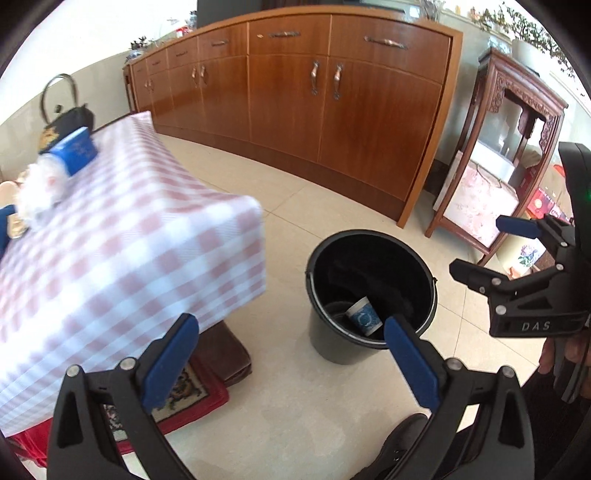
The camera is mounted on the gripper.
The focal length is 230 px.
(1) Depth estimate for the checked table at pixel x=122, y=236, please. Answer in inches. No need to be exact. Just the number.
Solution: 5
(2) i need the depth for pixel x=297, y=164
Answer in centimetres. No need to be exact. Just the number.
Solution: 95
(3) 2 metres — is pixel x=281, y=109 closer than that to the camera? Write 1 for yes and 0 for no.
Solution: 1
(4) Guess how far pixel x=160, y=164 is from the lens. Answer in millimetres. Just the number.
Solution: 223
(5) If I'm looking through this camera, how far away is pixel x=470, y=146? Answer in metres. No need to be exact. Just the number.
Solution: 0.47
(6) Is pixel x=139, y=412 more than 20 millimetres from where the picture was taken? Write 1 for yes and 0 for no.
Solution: 1
